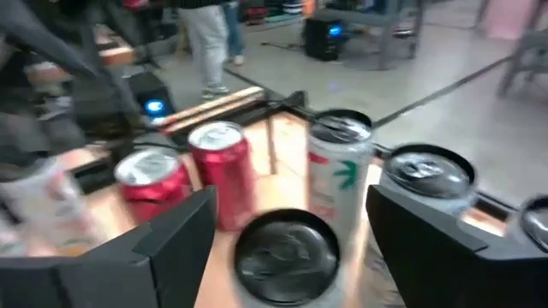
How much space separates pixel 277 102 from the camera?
2.250 feet

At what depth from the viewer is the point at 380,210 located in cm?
9.6

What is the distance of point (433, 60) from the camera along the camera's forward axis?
3.296 metres

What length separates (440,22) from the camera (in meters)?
4.458

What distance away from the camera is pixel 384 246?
3.70 inches

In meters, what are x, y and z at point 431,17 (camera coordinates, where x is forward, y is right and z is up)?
(4.570, 2.645, 2.231)

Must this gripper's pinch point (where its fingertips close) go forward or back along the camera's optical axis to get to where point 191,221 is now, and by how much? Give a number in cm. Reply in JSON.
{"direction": "back", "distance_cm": 3.2}

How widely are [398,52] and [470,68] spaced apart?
0.822 meters

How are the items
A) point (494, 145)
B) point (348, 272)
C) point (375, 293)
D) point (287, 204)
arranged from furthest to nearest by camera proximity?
point (494, 145) > point (287, 204) > point (348, 272) > point (375, 293)

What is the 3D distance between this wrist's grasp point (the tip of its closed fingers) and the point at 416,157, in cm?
11.6

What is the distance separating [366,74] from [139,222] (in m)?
3.244

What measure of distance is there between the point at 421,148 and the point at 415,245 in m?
0.135

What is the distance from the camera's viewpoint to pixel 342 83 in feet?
9.783

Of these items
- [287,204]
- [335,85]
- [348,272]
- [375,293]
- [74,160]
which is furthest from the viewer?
[335,85]

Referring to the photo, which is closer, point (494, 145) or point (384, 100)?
point (494, 145)

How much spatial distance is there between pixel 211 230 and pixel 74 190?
0.321m

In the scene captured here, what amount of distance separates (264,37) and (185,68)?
1.804 meters

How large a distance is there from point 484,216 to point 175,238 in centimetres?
45.3

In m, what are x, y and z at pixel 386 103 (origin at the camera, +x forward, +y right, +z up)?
(2.518, 1.034, 0.443)

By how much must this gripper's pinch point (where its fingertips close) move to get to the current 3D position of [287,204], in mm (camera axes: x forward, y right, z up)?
(263, 9, -51)

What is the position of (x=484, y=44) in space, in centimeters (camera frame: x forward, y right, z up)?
(358.6, 276.0, 139.5)

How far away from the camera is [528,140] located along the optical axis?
188.1 cm

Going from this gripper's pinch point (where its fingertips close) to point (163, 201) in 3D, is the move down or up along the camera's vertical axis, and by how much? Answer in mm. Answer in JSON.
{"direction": "down", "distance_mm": 25}

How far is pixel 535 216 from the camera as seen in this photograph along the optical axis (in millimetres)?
141

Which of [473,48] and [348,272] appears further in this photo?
[473,48]

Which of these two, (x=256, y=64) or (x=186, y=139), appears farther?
(x=256, y=64)

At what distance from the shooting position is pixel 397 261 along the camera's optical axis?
0.086m
